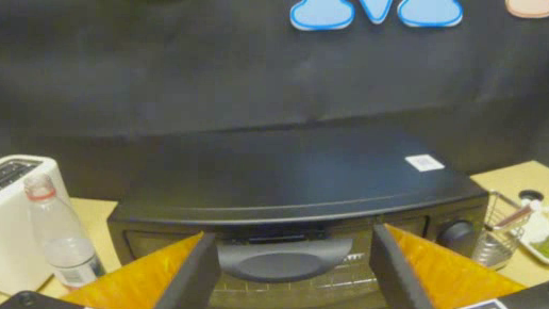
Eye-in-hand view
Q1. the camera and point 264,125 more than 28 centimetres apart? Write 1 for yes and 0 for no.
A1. 1

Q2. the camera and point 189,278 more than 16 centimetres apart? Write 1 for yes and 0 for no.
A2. 0

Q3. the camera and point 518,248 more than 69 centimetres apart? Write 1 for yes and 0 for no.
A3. 0

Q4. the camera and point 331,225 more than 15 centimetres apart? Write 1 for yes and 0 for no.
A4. 1

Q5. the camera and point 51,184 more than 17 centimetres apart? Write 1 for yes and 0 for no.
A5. 1

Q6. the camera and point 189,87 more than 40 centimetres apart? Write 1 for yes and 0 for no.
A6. 1

